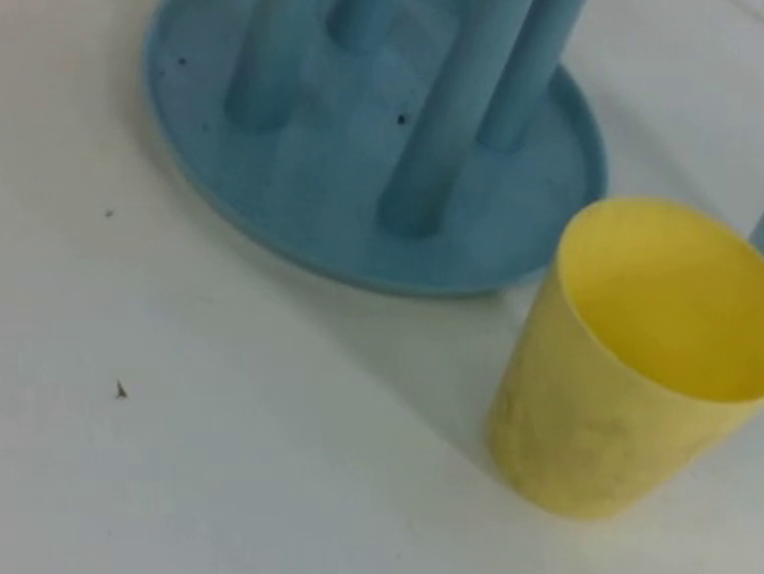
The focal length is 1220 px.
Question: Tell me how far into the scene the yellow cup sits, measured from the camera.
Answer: It's about 40.1 centimetres away.

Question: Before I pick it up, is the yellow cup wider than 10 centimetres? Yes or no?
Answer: No.

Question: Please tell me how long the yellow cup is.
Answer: Around 10.0 centimetres, longest side.

